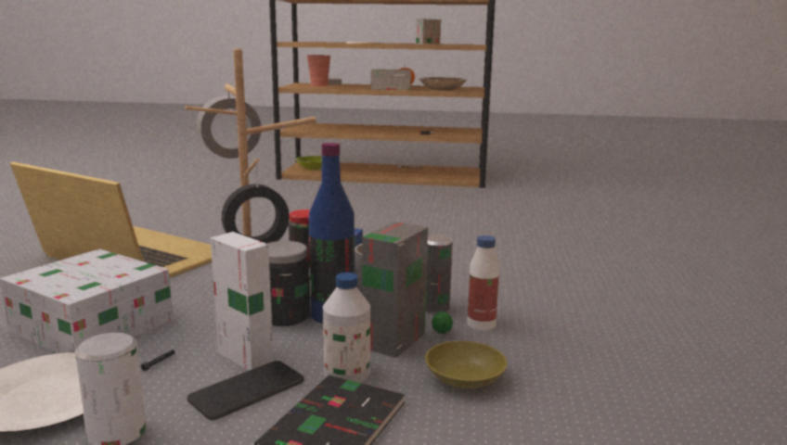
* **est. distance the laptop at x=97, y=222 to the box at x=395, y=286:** 64.0 centimetres
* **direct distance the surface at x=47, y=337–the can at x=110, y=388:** 32.4 centimetres
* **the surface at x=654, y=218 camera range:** 175.4 centimetres
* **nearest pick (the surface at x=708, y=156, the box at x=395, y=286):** The box at x=395, y=286
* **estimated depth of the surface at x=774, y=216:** 179.0 centimetres
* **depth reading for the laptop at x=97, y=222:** 122.0 centimetres
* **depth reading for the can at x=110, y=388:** 72.6 centimetres
